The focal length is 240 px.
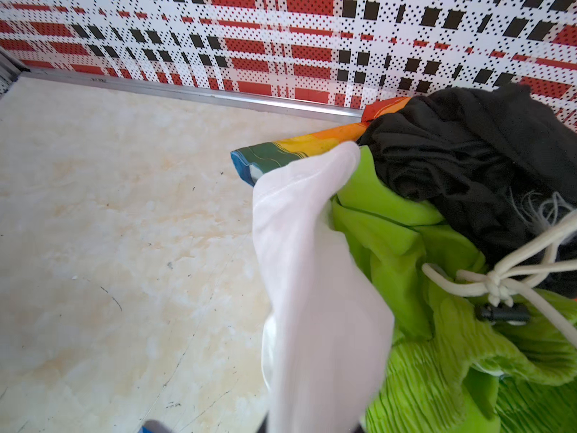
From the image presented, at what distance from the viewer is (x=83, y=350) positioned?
12.85 inches

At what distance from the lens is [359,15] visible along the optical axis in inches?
12.92

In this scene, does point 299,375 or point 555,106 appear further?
point 555,106

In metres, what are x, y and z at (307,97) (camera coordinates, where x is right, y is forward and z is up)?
(0.041, 0.476, 0.221)

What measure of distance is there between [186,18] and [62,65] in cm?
35.1

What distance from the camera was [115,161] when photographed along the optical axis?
0.435 meters

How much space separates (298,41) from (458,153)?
30.8 cm

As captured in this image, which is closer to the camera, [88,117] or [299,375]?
[299,375]

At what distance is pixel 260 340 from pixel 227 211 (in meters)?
0.174

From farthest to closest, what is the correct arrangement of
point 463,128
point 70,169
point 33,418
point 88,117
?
1. point 88,117
2. point 70,169
3. point 33,418
4. point 463,128

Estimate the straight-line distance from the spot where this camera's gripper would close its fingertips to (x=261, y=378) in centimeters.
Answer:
23.6

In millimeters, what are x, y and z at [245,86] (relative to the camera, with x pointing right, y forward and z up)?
(-84, 494, 245)

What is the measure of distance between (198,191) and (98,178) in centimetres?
16.8

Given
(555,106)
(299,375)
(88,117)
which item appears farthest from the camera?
(88,117)

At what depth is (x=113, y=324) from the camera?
33.3 centimetres

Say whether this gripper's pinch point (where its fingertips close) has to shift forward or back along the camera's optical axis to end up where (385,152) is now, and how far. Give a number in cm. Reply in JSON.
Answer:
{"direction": "forward", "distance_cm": 13.4}

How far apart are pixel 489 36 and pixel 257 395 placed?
20.54 inches

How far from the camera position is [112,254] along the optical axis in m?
0.370

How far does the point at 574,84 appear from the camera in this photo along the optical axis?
1.003 feet

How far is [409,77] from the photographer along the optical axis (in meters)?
0.385

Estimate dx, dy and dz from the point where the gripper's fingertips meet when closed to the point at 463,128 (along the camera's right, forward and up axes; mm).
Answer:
(159, 119, 127)

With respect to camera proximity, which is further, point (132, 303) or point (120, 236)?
point (120, 236)

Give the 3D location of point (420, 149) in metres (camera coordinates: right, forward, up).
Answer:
(0.124, 0.214, 0.059)

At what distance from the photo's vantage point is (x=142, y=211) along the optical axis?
1.288 feet

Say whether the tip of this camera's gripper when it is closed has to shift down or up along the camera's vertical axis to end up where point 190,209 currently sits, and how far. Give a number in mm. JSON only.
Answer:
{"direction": "up", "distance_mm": 60}

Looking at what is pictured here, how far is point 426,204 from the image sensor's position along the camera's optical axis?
0.212 meters

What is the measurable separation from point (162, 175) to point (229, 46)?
0.776 feet
